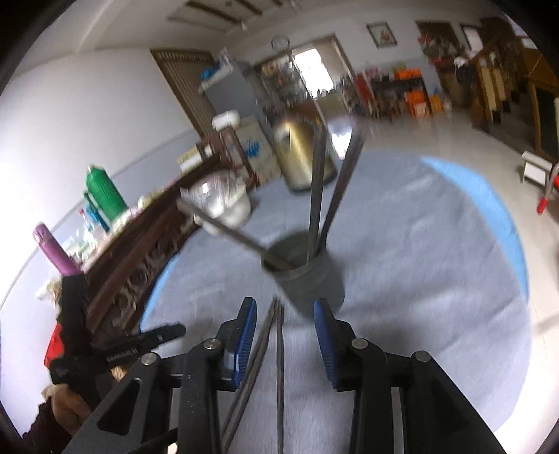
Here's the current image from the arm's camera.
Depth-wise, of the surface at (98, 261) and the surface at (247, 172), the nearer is the surface at (98, 261).
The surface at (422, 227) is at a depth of 31cm.
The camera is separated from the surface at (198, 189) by 55cm.
